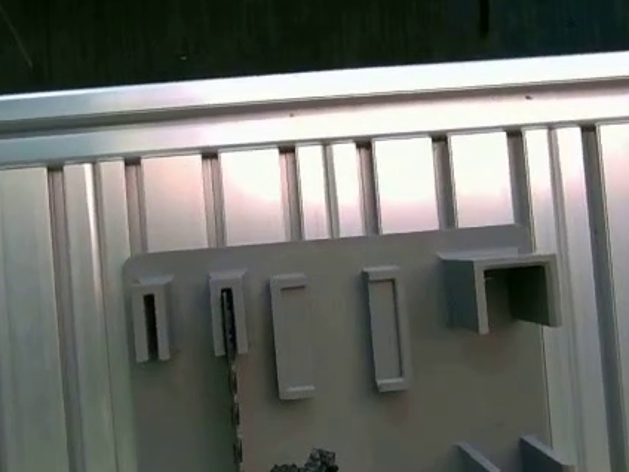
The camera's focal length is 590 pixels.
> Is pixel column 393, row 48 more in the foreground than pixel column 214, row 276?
No
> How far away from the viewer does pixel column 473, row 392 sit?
It's roughly 30.5 cm from the lens.
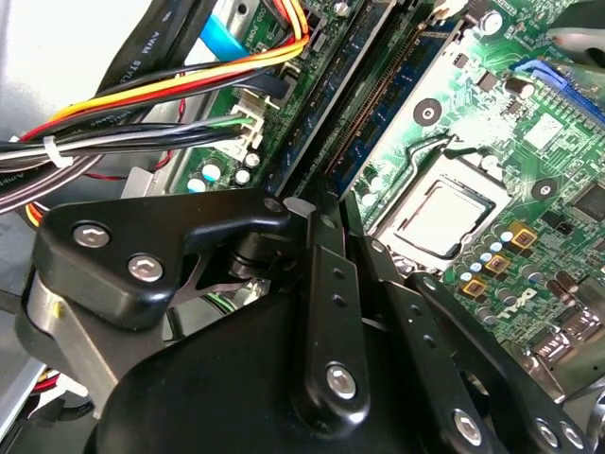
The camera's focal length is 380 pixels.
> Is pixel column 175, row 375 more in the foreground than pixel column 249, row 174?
Yes
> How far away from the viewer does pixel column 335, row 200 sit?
It's roughly 14.8 cm from the lens.
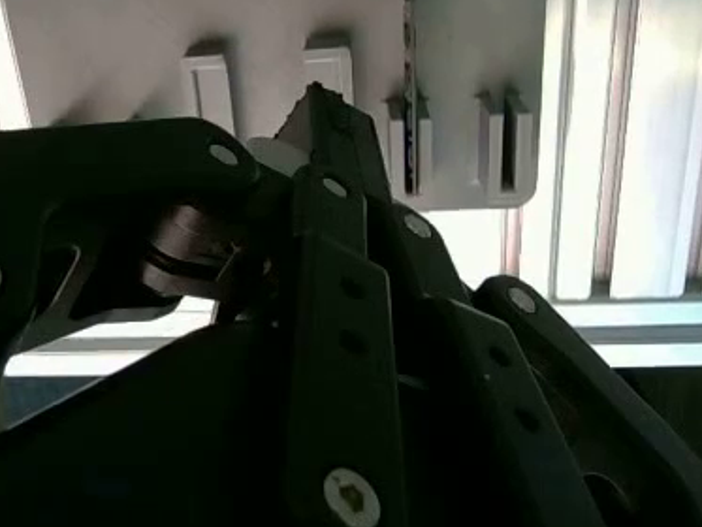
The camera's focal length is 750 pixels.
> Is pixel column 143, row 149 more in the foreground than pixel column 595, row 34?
Yes
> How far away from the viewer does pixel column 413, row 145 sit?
It's roughly 27.7 cm from the lens.
